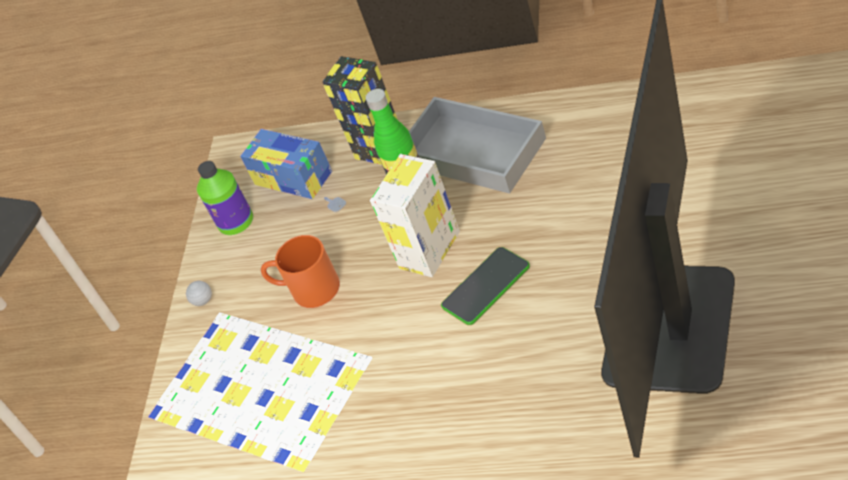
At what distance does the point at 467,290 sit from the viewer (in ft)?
6.59

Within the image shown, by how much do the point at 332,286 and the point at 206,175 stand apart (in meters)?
0.29

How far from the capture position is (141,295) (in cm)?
341.4

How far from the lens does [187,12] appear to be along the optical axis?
4.19 m

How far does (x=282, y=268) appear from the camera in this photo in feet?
6.78

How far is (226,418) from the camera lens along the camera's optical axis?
6.484ft

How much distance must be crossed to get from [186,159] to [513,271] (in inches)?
75.51

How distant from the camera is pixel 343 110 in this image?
217.6 cm

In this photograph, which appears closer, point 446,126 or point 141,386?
point 446,126

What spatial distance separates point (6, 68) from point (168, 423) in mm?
2590

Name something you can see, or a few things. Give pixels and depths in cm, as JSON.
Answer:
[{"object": "box", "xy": [415, 215], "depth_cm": 196.5}]

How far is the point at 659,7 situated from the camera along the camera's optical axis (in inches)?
68.09

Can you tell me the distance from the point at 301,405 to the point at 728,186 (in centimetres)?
73.6

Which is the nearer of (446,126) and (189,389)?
(189,389)

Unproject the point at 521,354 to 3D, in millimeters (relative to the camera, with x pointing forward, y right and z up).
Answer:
(1913, 143, -168)

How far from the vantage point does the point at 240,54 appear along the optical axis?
156.58 inches

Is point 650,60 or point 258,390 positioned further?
point 258,390

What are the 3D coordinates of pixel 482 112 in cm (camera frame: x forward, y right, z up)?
(221.9, 9.9, 21.7)
